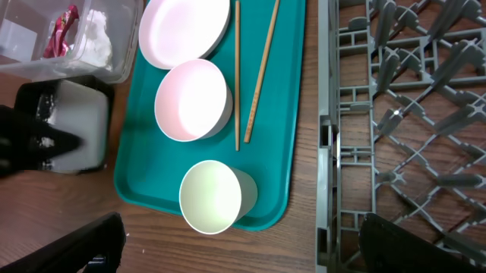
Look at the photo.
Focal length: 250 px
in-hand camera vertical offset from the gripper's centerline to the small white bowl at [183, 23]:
0.07 m up
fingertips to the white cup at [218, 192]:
0.19 m
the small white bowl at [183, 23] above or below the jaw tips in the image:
above
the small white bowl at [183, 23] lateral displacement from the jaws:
0.10 m to the left
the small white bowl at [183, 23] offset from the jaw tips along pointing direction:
0.40 m
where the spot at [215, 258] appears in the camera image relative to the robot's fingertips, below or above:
below
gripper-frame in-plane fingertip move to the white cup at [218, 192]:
0.03 m to the left, then 0.11 m down
